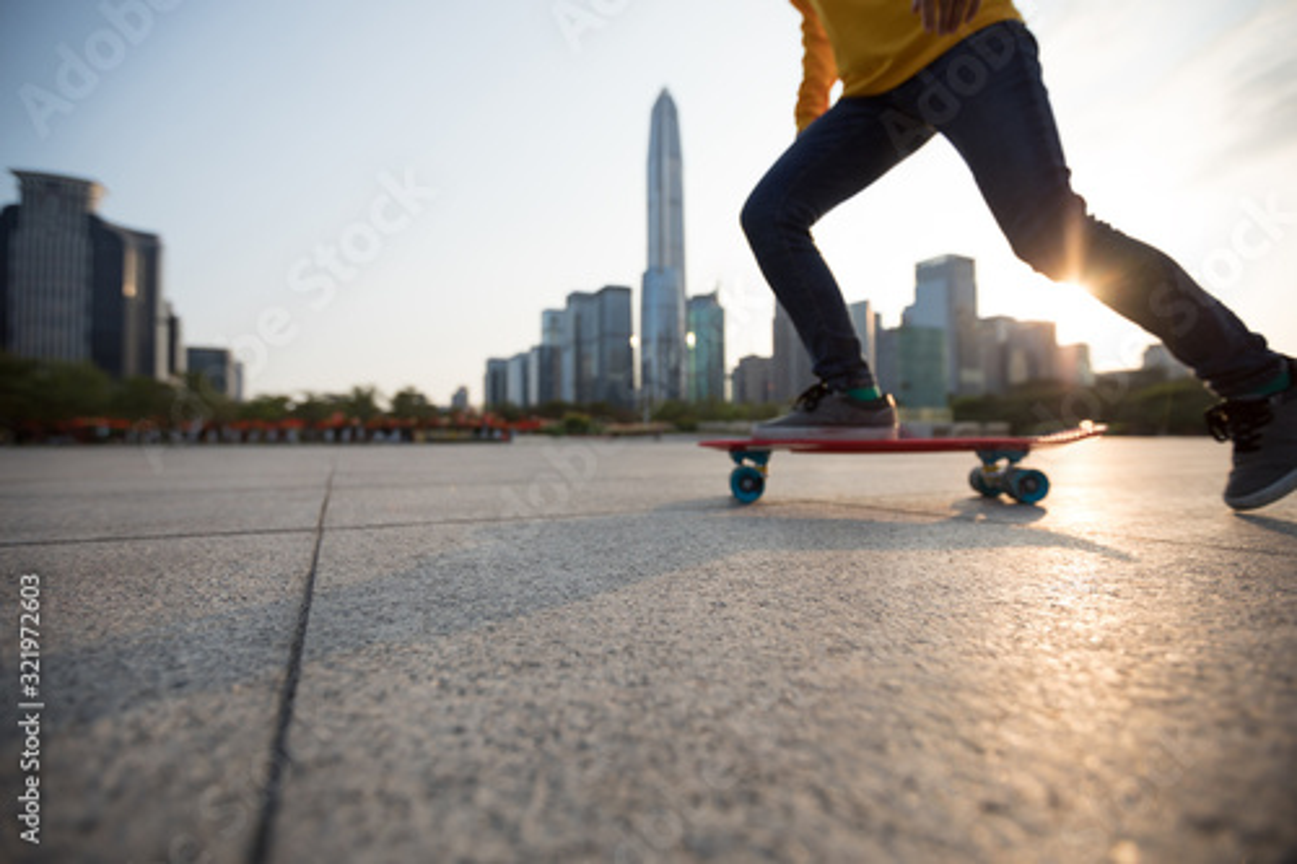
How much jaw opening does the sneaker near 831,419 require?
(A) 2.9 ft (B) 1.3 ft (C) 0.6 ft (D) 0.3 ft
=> D
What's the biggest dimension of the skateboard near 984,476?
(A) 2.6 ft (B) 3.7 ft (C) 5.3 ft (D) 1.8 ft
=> A
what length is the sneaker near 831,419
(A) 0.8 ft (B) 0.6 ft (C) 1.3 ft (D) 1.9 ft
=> A
